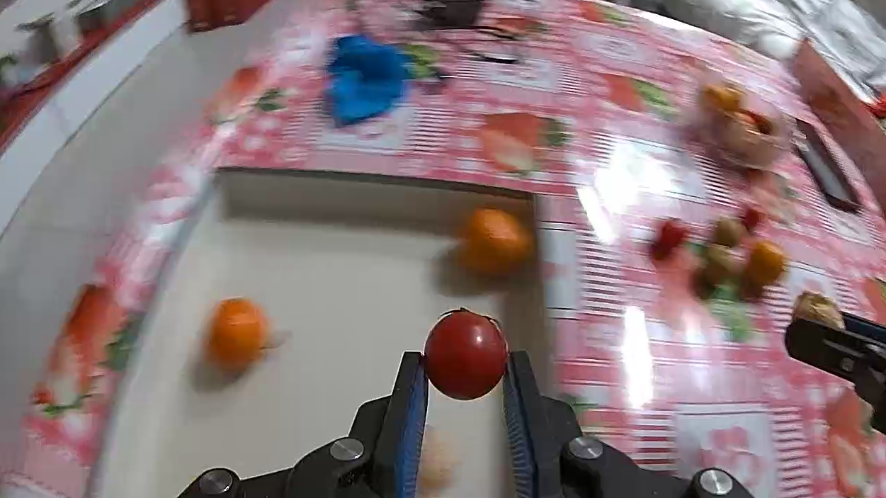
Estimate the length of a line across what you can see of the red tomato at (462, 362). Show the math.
Actual size ≈ 2.4 cm
Edges: (451, 398), (479, 314)
Apparent size = √((479 − 451)² + (398 − 314)²) = 89 px
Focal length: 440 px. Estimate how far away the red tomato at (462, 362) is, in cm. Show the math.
Depth = focal length × actual size / apparent size = 440 × 2.4 / 89 = 11.9 cm
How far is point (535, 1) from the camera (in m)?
0.552
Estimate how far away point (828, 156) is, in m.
0.388
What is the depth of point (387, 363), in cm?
21.1
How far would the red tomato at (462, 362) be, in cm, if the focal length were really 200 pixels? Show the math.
Depth = focal length × actual size / apparent size = 200 × 2.4 / 89 = 5.4 cm
